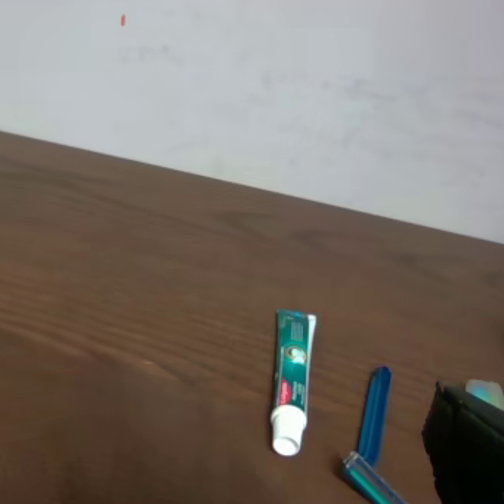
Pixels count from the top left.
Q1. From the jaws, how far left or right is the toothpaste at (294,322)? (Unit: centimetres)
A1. 8.2 centimetres to the right.

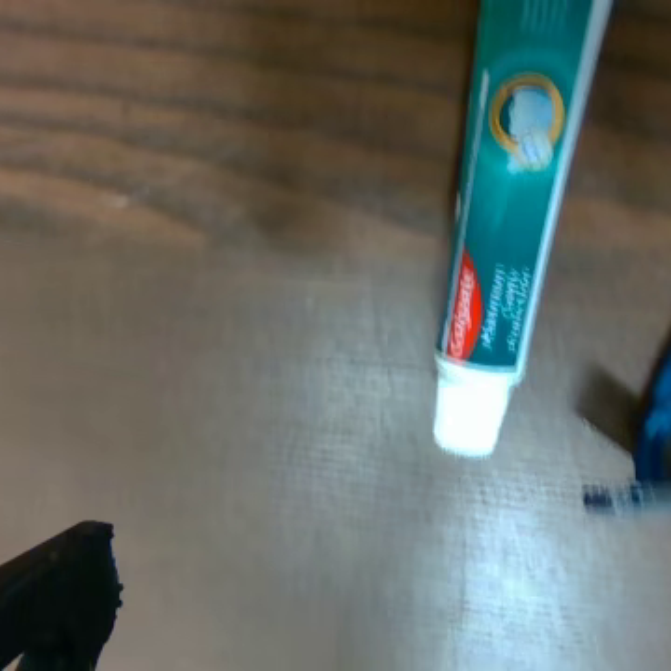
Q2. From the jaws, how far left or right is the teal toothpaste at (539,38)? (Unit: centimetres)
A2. 2.9 centimetres to the right.

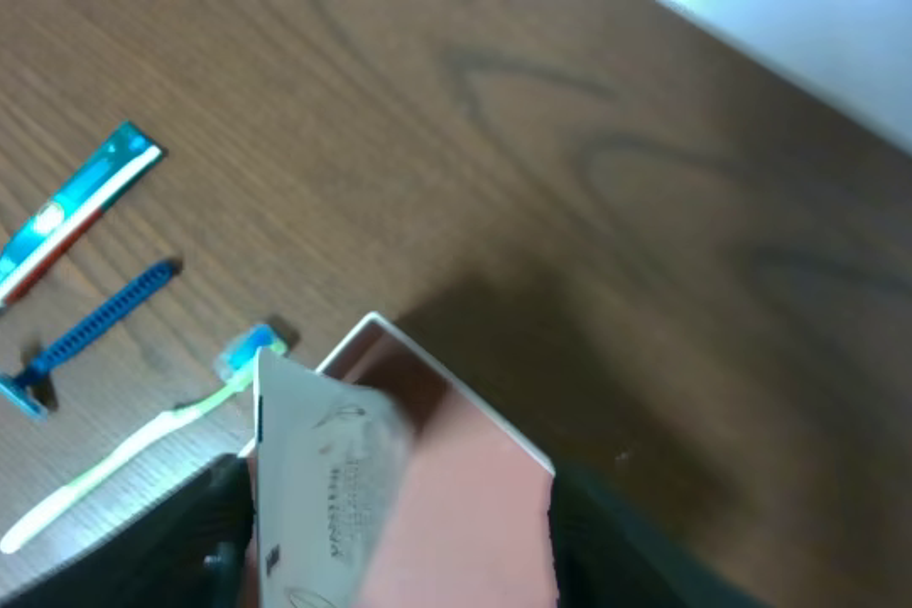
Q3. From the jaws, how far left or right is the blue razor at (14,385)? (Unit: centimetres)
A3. 20.8 centimetres to the left.

